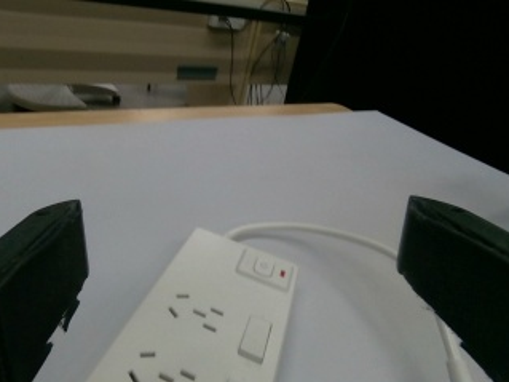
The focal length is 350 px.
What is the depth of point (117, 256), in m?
0.265
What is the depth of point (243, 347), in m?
0.189
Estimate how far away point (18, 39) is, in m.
1.209
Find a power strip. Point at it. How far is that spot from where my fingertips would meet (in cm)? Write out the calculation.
Where the fingertips would meet: at (237, 211), depth ≈ 11.2 cm
Power strip: at (201, 334), depth ≈ 19.3 cm
Forward = object depth - fingertip depth = 19.3 - 11.2 = 8.1 cm
Right of the fingertips ≈ -1.2 cm
Down from the fingertips ≈ 7.4 cm
Straight-line distance = √(forward² + right² + down²) = √(8.1² + (-1.2)² + 7.4²) = 11.0 cm
